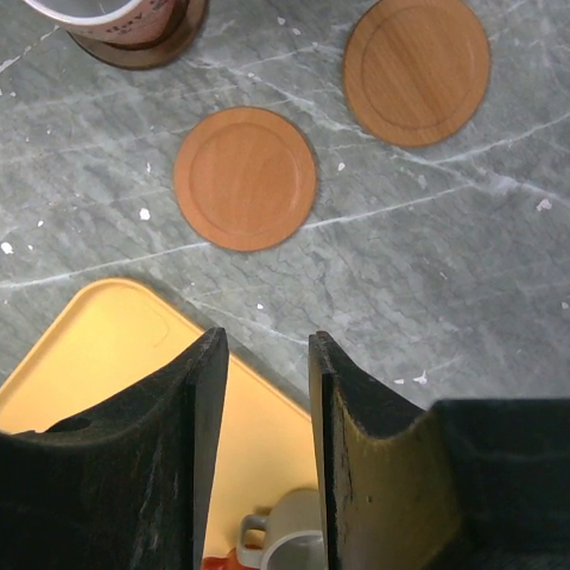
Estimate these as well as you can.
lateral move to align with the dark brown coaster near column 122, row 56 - Left: 3.7 in
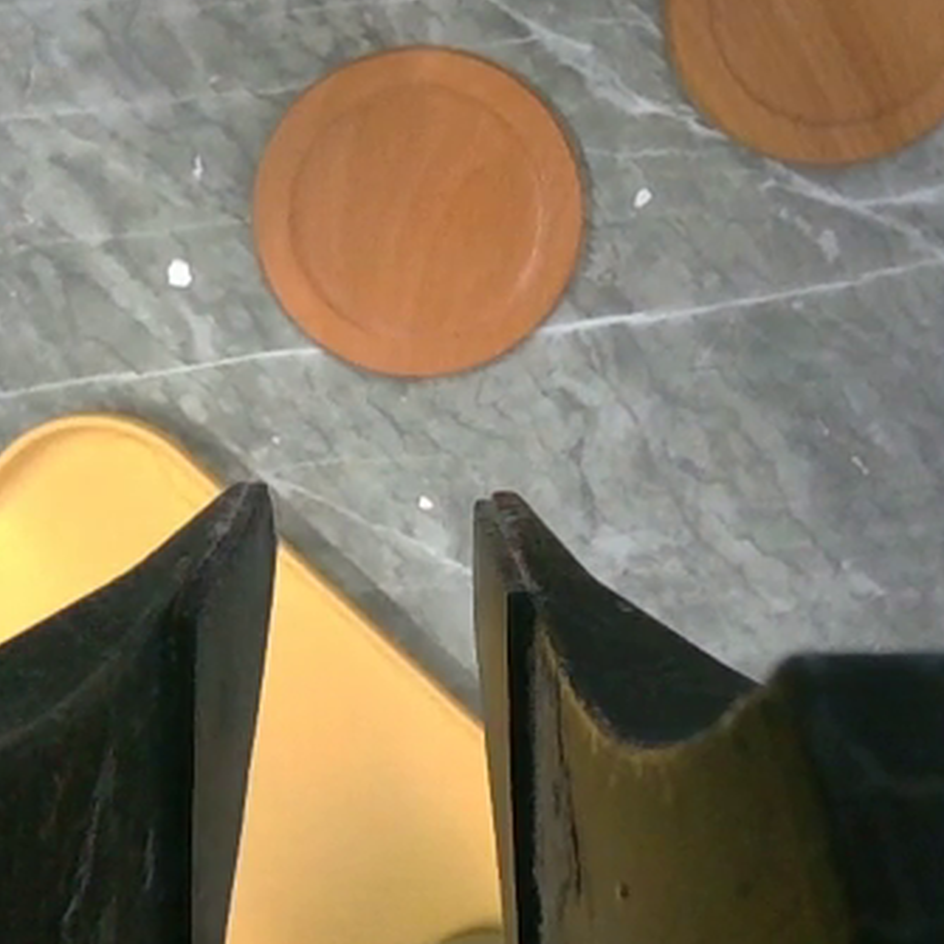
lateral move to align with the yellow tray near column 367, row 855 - Left: 0.5 in
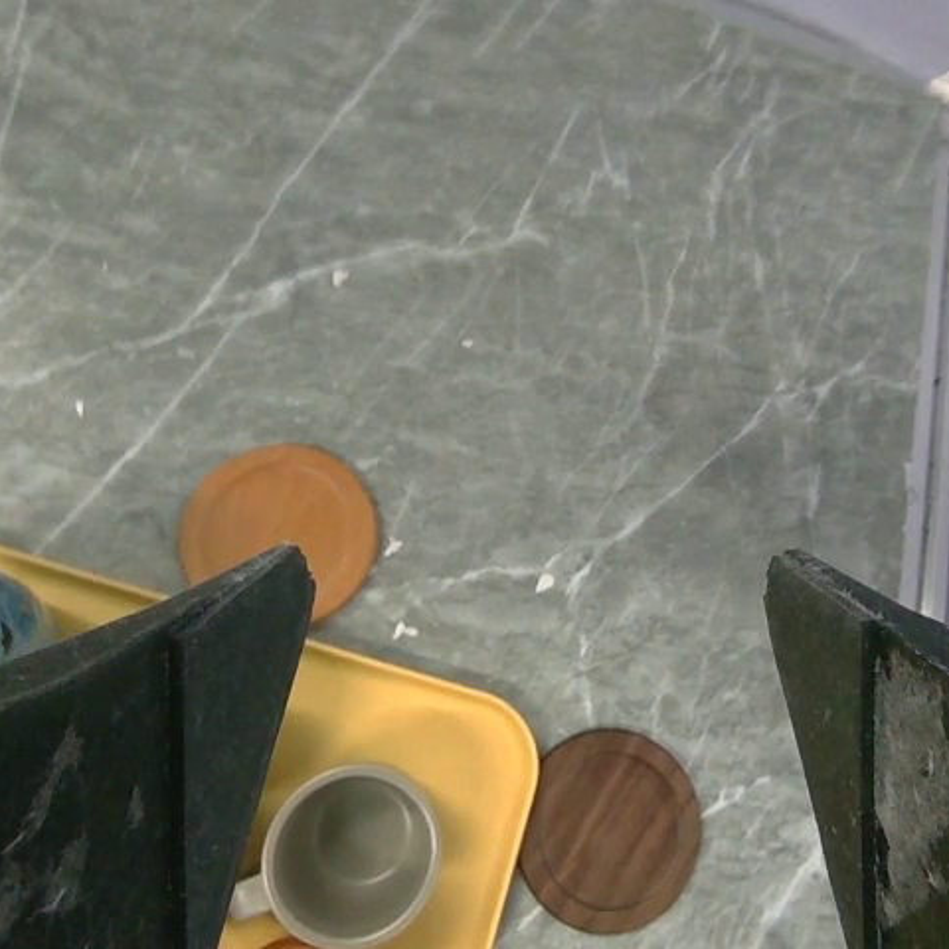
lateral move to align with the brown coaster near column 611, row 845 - Right: 1.0 in
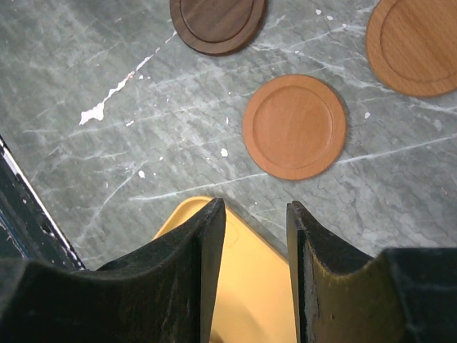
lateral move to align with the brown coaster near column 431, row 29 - Right: 4.9 in
